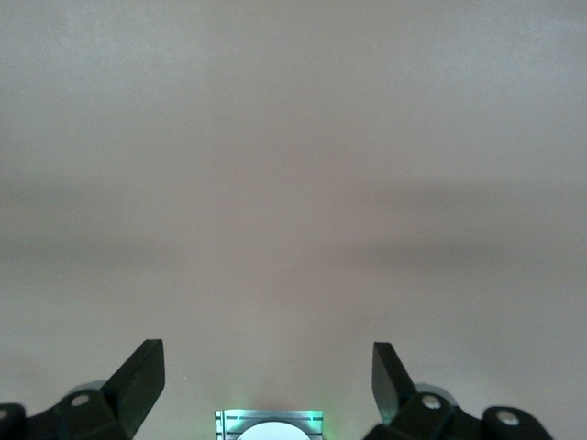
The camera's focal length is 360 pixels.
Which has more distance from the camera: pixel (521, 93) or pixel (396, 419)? Pixel (521, 93).
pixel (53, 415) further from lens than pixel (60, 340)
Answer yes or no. No.
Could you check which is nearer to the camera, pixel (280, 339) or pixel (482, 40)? Pixel (482, 40).
